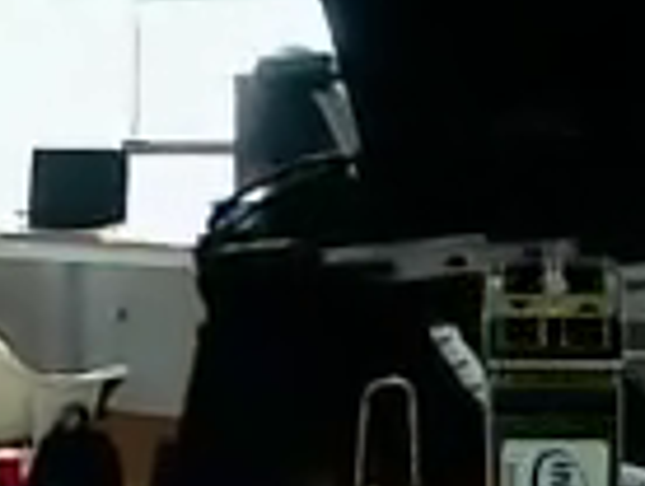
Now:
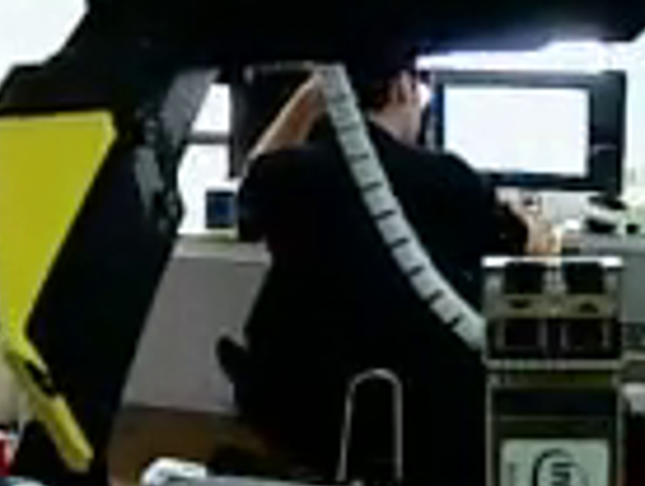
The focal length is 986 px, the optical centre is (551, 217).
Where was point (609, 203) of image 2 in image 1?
hidden
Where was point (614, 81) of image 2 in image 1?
hidden
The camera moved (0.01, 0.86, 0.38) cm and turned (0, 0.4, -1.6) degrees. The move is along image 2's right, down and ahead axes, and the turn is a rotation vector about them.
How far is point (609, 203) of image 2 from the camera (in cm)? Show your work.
Same point in image 1: hidden, so can't triangulate
Estimated depth ≈ 277.8 cm
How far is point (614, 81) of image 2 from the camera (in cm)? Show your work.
Same point in image 1: hidden, so can't triangulate
Estimated depth ≈ 274.8 cm
